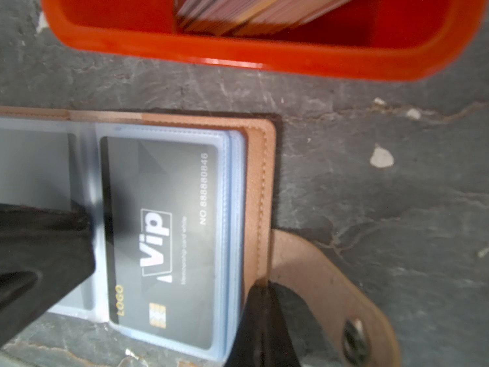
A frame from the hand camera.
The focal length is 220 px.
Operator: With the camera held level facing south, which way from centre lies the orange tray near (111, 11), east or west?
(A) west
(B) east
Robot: B
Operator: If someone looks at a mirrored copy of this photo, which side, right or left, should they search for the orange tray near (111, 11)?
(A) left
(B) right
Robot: B
